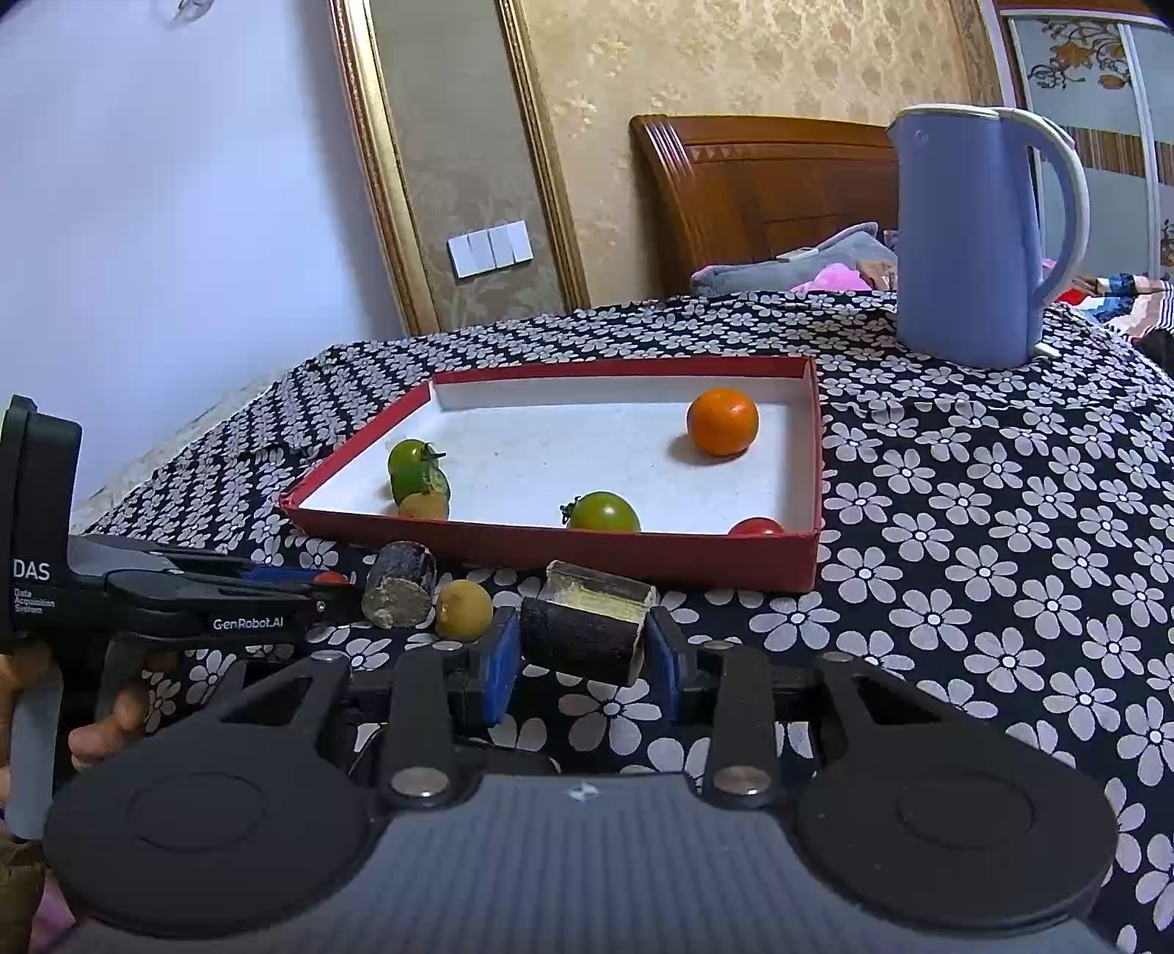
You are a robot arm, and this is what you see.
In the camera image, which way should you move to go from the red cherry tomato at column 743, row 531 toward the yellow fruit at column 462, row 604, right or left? left
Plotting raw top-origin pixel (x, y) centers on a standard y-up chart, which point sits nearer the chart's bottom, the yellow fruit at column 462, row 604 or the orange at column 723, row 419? the orange
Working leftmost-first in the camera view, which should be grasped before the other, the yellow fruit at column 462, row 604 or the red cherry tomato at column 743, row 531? the yellow fruit
